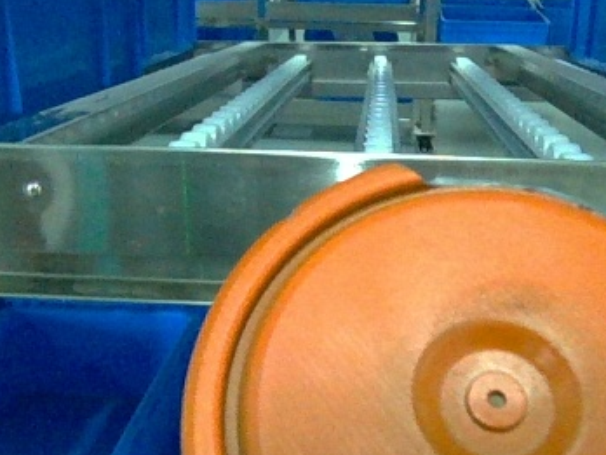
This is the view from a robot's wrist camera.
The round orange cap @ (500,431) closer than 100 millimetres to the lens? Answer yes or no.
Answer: yes
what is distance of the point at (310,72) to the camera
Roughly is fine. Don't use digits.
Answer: one thousand two hundred sixty millimetres
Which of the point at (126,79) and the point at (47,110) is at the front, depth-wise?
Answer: the point at (47,110)
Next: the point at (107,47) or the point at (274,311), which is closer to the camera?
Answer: the point at (274,311)
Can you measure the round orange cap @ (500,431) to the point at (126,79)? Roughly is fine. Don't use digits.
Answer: eight hundred three millimetres
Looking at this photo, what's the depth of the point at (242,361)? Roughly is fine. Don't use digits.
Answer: sixty-eight millimetres
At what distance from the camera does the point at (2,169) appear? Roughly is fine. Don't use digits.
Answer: four hundred fifteen millimetres
